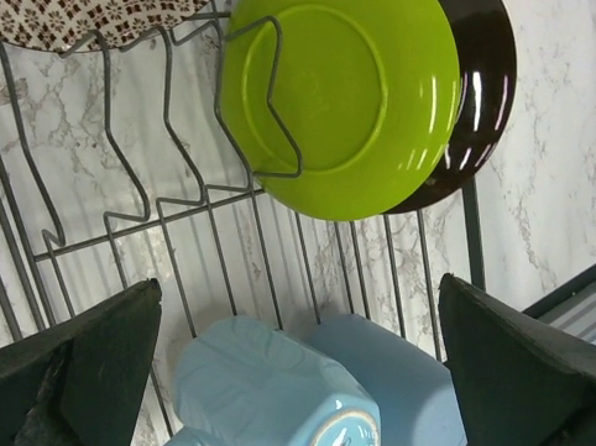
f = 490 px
How far away does pixel (123,20) sit from the point where this was shot? A rough figure will do.
Answer:
It's 250 millimetres away.
How much more distant than pixel (500,355) is pixel (252,187)? A rough figure will do.
Answer:
Around 226 millimetres, I think.
Is the distance from the camera to pixel (403,105) smaller than the distance from the camera to pixel (94,382)?
Answer:
no
Work out how far pixel (226,382) is from the camera's viewpoint. A rough figure will do.
Answer:
Roughly 253 millimetres from the viewpoint.
From the camera, how far is pixel (429,434)? A rough figure will do.
Answer:
Approximately 264 millimetres.
